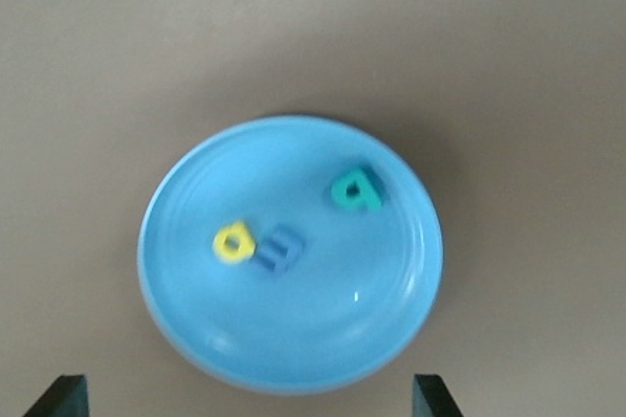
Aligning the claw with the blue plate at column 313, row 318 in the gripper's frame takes 0.028 metres to the right and 0.056 metres down.
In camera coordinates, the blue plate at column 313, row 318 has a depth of 0.391 metres.
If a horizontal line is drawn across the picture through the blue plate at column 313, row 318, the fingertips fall below it.
